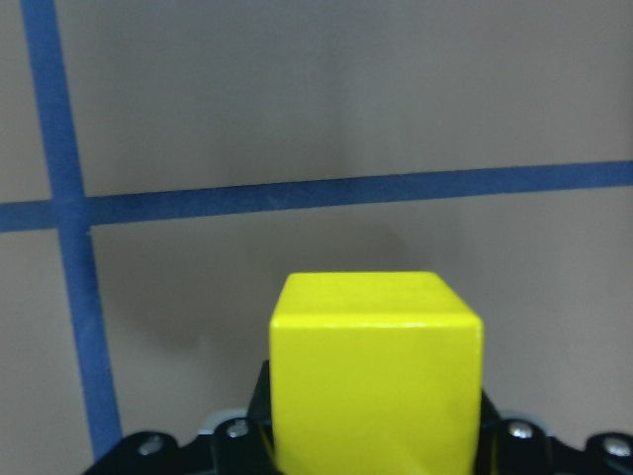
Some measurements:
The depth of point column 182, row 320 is 0.178 m.
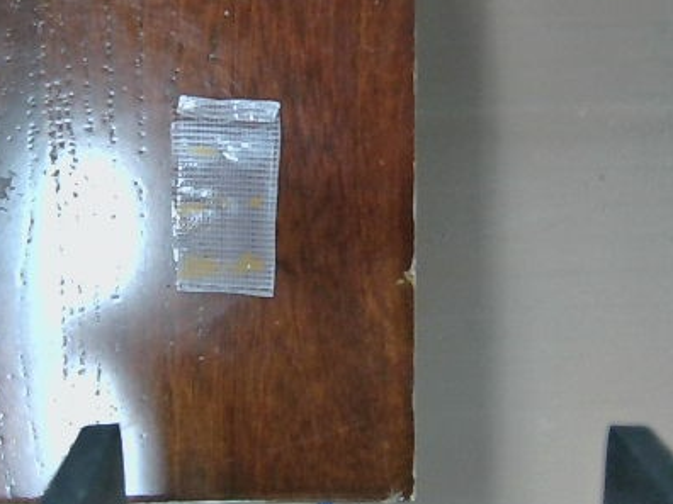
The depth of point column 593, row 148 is 0.445 m.
